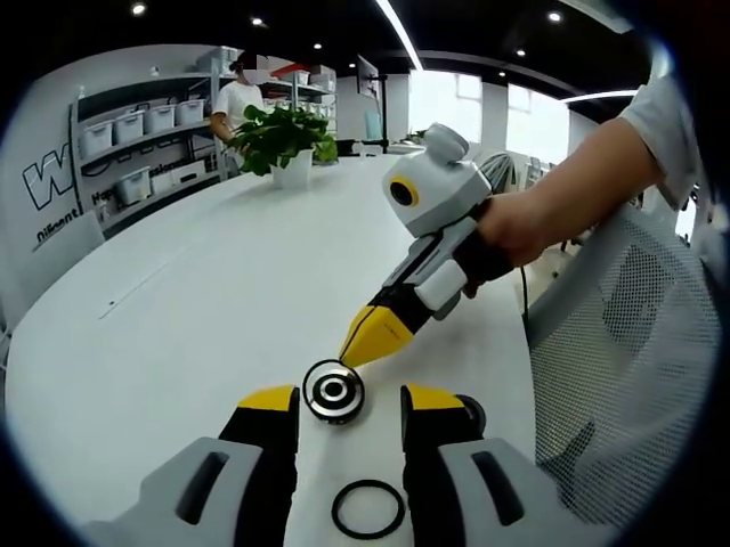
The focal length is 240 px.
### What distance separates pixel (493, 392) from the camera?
16.8 cm

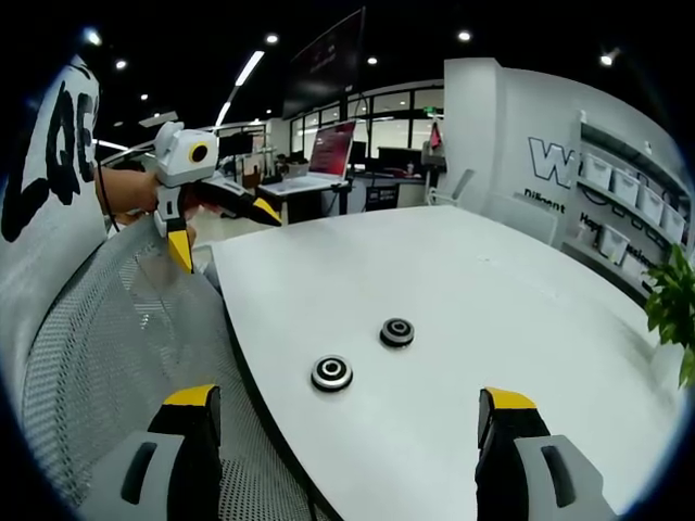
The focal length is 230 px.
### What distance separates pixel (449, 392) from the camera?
21.8 cm

